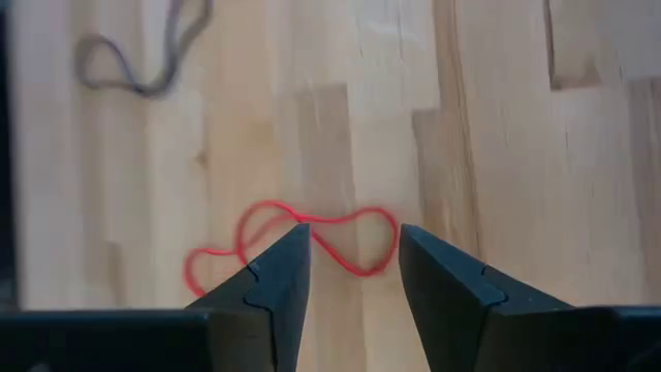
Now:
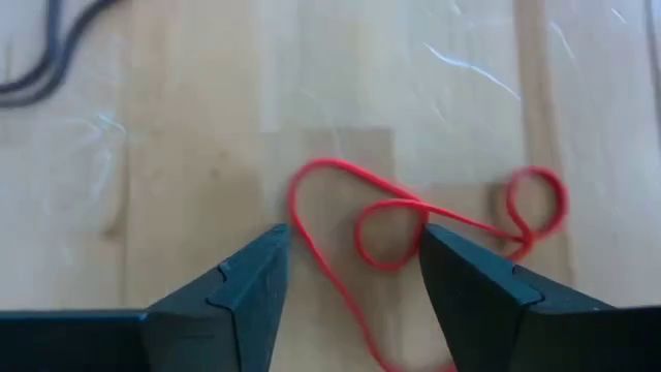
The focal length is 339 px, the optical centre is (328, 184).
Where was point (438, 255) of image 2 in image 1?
on the gripper
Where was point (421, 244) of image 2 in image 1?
on the gripper
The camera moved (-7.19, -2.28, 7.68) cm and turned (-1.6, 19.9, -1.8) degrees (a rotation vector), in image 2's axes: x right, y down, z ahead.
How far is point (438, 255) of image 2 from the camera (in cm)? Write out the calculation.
Same point in image 1: it moves with the camera, so can't triangulate
Depth by eye ≈ 7.4 cm
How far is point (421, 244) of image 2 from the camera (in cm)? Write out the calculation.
Same point in image 1: it moves with the camera, so can't triangulate
Depth by eye ≈ 8.5 cm
